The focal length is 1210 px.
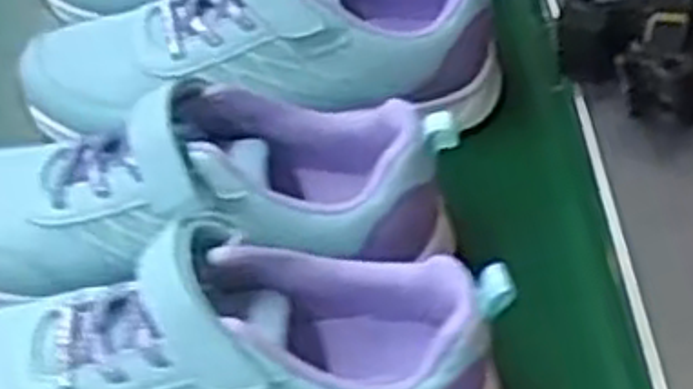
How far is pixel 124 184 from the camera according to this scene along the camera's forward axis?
0.499 m

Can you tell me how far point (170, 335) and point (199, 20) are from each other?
0.665 ft

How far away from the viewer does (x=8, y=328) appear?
1.548ft

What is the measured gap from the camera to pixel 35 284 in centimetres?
52.0

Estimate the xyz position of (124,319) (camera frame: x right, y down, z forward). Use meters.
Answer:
(-0.083, 0.047, 0.457)

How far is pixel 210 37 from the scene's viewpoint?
1.920 feet

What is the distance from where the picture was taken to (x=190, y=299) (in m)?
0.435

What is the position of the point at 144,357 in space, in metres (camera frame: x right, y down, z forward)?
(-0.073, 0.059, 0.439)

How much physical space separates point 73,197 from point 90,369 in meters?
0.091

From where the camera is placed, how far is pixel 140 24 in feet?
2.008

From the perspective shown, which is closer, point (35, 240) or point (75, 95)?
point (35, 240)

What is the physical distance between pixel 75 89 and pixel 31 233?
0.350 ft

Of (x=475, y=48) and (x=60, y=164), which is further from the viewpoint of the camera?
(x=475, y=48)

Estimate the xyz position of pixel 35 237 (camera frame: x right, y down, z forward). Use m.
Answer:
(-0.130, 0.018, 0.511)

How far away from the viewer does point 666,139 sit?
1.937ft

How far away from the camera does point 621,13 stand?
0.605m

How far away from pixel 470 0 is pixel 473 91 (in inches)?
1.83

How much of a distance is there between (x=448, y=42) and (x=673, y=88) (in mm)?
112

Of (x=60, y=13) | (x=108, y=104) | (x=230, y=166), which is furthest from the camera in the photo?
(x=60, y=13)

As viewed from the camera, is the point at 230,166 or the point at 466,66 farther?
the point at 466,66

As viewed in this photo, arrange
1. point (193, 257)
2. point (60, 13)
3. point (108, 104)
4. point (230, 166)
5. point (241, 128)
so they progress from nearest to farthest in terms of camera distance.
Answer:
point (193, 257)
point (230, 166)
point (241, 128)
point (108, 104)
point (60, 13)

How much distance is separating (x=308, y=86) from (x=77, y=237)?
0.141 meters

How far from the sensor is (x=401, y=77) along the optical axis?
0.588 metres
